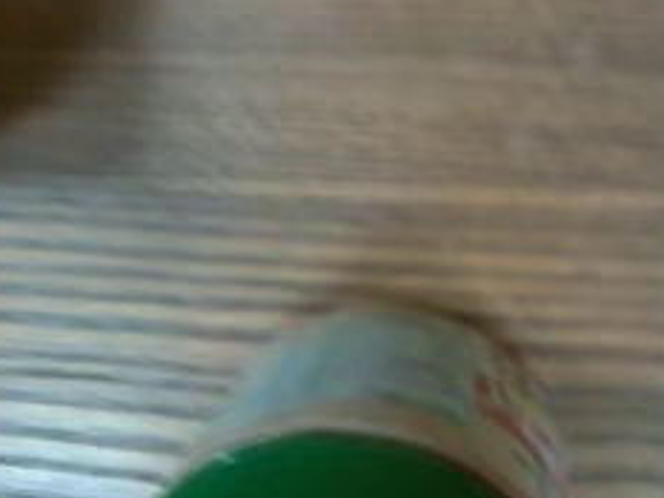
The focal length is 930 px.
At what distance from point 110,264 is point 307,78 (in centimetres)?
5.4

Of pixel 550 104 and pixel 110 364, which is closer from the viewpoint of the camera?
pixel 550 104

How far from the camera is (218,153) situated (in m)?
0.18

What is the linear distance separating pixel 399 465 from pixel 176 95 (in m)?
0.09

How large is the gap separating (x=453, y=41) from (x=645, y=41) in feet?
0.10

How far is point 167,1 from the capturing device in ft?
0.56

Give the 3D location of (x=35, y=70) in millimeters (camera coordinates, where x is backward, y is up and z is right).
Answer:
(-178, 34, -57)

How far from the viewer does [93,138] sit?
0.590 ft

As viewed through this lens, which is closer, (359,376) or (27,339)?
(359,376)

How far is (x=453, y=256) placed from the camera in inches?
6.84

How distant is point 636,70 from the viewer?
16.1cm

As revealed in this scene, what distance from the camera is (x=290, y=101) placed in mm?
172

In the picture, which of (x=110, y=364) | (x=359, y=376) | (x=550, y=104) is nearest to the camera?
(x=359, y=376)

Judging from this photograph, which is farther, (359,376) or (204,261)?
(204,261)

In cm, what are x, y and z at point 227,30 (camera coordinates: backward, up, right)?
(-17.1, 3.9, -1.9)

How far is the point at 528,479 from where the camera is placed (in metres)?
0.13

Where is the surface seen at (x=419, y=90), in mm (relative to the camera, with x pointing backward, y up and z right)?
(-168, 27, 15)

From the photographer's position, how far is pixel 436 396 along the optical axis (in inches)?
5.26

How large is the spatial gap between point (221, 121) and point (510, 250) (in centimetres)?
5.8

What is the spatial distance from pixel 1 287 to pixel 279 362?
68mm

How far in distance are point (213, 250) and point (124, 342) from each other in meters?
0.03

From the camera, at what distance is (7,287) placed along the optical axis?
0.625ft

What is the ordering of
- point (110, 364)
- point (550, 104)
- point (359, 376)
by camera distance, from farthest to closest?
1. point (110, 364)
2. point (550, 104)
3. point (359, 376)
